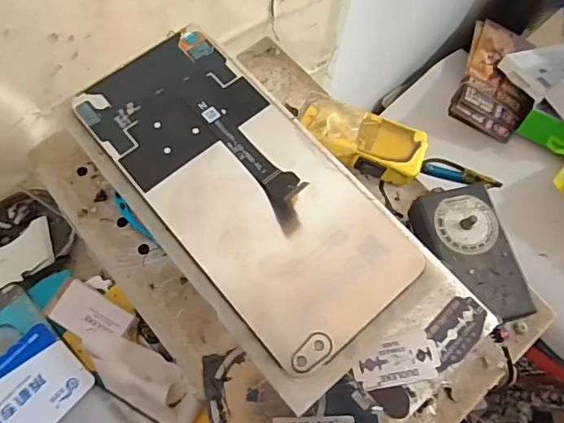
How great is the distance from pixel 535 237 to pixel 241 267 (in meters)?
0.825

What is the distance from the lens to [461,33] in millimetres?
865

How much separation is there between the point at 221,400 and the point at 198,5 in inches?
12.65

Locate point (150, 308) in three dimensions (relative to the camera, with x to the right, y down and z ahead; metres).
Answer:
(-0.066, 0.048, 0.229)

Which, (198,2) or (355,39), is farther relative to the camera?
(355,39)

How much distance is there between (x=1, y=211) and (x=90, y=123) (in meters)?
0.163

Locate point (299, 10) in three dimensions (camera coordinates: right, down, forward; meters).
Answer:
(0.019, -0.213, 0.489)

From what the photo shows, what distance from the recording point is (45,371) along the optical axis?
0.264m

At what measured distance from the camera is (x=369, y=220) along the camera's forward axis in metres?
0.190

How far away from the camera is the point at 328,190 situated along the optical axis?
0.196 meters

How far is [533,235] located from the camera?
33.45 inches

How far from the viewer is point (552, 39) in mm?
1007

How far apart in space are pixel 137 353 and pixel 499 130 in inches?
28.91

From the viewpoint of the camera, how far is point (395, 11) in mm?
684

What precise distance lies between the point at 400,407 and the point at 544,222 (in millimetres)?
746

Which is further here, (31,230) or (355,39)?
(355,39)

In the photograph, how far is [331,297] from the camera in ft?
0.584

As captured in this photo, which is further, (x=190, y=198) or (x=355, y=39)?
(x=355, y=39)

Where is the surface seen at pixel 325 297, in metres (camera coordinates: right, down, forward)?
(0.017, 0.033, 0.178)

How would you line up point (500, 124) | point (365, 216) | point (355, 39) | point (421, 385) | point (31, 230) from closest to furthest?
point (365, 216)
point (421, 385)
point (31, 230)
point (355, 39)
point (500, 124)

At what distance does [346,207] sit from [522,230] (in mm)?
774

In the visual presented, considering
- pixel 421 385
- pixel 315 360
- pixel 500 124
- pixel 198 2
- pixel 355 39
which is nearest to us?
pixel 315 360

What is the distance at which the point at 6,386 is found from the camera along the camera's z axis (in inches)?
10.25
